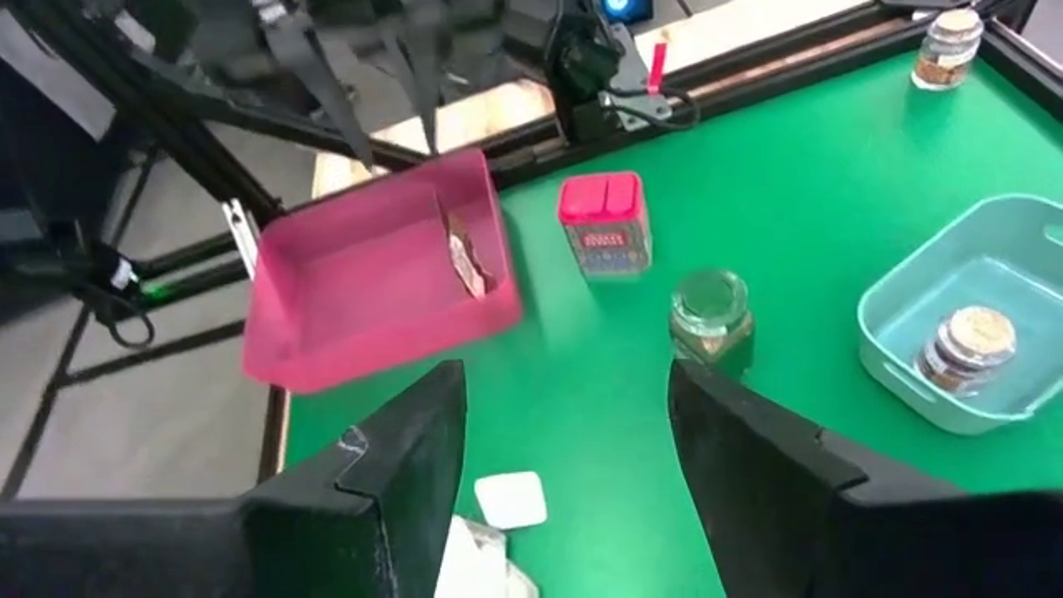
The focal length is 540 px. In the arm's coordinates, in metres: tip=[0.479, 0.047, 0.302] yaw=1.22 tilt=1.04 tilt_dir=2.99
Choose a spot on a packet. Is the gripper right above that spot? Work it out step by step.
Packet: pixel (462, 259)
Where the gripper would land: below the image
Offset right in the image ≈ -0.140 m
Offset up in the image ≈ 0.246 m
Image right, in the arm's axes = (cos(yaw), sin(yaw)) = (cos(1.22), sin(1.22)) = (0.344, 0.939)
Image up, in the arm's axes = (-sin(yaw), cos(yaw)) = (-0.939, 0.344)
Move = offset right × image right + offset up × image up = -0.140 × (0.344, 0.939) + 0.246 × (-0.939, 0.344) = (-0.279, -0.047) m
Goal = tip + move = (0.479, 0.047) + (-0.279, -0.047) = (0.200, 0.000) m
Distance to move = √((-0.279)² + (-0.047)²) = 0.283 m
Lined up (within 0.02 m)? 0.283 ≥ 0.02, so no
